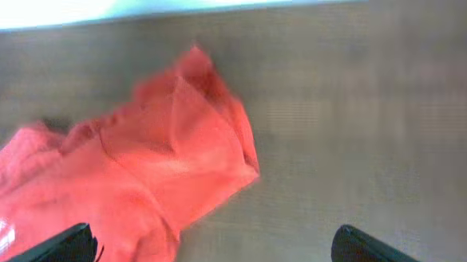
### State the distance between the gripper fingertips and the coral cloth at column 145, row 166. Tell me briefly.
roughly 166 mm

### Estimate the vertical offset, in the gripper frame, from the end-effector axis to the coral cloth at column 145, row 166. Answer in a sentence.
It's 53 mm down in the gripper's frame.

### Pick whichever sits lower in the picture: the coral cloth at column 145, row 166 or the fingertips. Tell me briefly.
In the picture, the fingertips appear lower than the coral cloth at column 145, row 166.

